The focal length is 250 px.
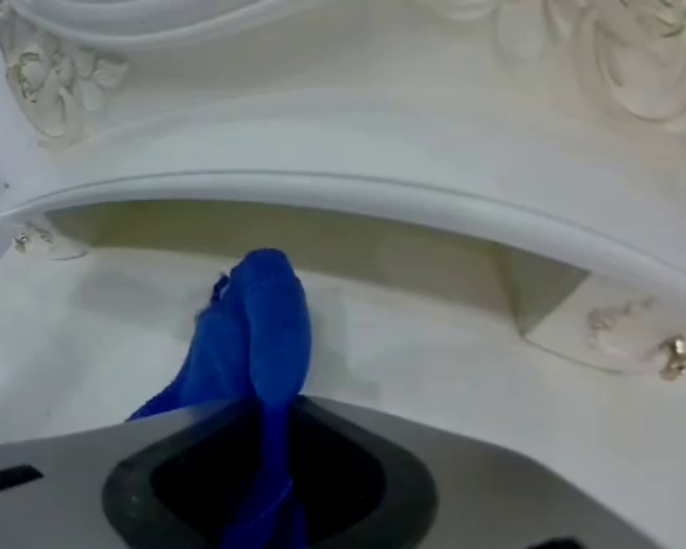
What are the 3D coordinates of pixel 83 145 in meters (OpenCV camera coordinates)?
(-0.286, -0.157, 0.174)

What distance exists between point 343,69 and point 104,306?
0.26 m

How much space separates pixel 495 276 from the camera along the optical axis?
6.78 inches

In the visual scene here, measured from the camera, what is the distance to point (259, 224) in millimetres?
202

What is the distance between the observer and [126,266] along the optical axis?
0.17 m

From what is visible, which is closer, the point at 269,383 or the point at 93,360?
the point at 269,383

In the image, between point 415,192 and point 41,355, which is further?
point 41,355

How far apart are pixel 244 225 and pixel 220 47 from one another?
0.14 m

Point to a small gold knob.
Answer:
[675, 355]

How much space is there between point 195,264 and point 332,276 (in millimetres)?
109

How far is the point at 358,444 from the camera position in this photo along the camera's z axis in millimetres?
71

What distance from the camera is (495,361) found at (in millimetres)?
138

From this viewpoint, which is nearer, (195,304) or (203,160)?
(203,160)

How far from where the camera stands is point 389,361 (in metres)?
0.14

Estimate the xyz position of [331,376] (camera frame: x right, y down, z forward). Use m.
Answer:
(-0.005, 0.055, 0.132)

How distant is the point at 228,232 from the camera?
196 mm

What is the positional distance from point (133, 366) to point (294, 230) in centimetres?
15.5

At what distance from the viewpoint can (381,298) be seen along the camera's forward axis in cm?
16.2
